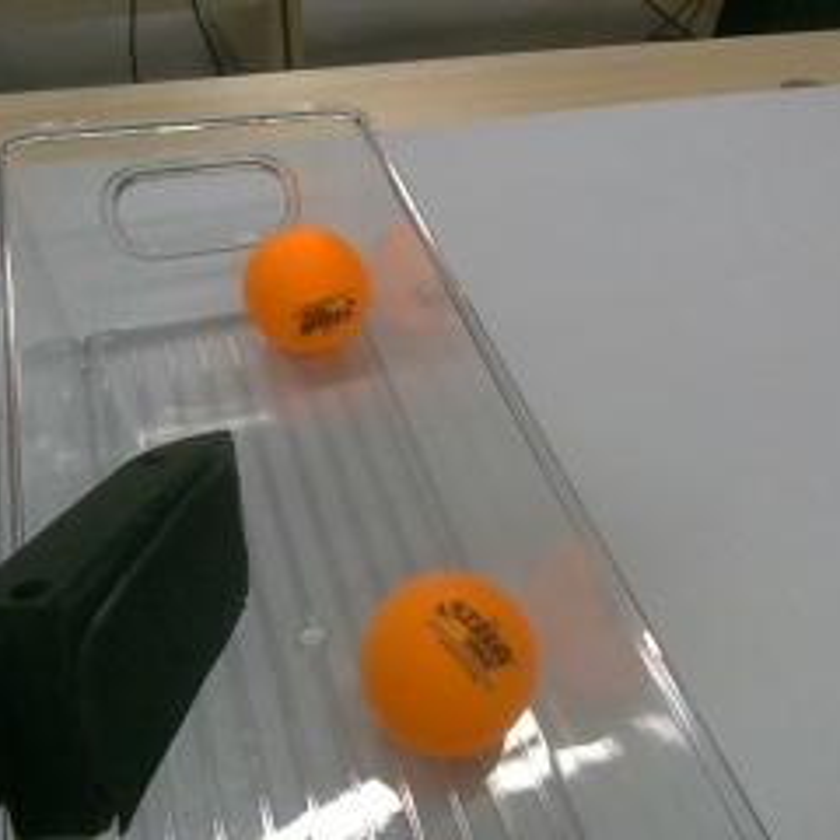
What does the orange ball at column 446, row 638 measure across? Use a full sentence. To fit around the orange ball at column 446, row 638, the fingers should spread 1.5in.
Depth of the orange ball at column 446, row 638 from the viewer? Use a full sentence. The range from the camera to the orange ball at column 446, row 638 is 6.0in.
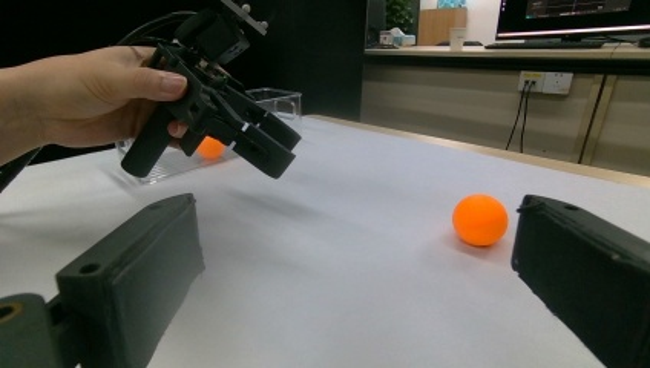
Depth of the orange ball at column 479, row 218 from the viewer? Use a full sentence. The range from the camera to the orange ball at column 479, row 218 is 9.6in.
